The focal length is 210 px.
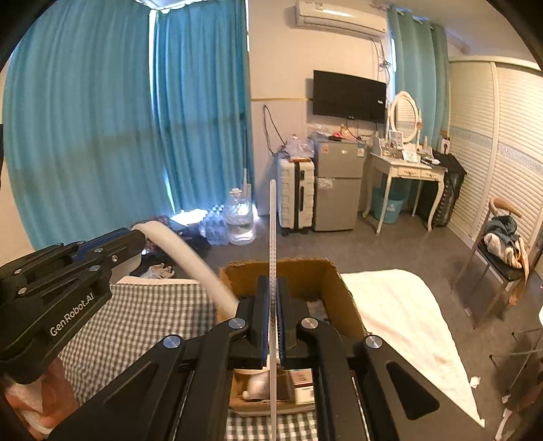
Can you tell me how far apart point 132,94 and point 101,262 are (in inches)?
74.49

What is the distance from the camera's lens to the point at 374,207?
1.968 m

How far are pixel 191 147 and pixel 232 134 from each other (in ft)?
1.390

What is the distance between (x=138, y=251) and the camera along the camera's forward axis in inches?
5.27

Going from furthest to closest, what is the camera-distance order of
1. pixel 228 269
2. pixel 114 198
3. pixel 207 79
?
pixel 207 79, pixel 114 198, pixel 228 269

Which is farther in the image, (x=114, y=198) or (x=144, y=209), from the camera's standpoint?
(x=144, y=209)

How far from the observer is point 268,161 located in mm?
1899

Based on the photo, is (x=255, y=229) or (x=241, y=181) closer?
(x=255, y=229)

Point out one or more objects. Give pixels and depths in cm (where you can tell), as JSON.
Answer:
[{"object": "upright comb", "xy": [272, 237]}, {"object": "cardboard box", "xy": [342, 295], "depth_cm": 36.4}]

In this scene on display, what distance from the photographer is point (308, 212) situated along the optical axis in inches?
67.91

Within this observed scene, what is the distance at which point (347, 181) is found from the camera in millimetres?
1597

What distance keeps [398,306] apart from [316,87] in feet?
5.727

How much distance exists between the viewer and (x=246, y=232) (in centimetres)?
167.2

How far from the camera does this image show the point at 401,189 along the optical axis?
1.881 meters

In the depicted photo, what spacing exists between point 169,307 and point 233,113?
176.4 cm

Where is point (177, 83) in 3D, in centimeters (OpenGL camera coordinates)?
(-90.2, 138.2, -151.4)

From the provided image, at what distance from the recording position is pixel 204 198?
2.121 metres

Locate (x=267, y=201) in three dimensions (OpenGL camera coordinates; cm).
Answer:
(-4.0, 26.1, -209.2)
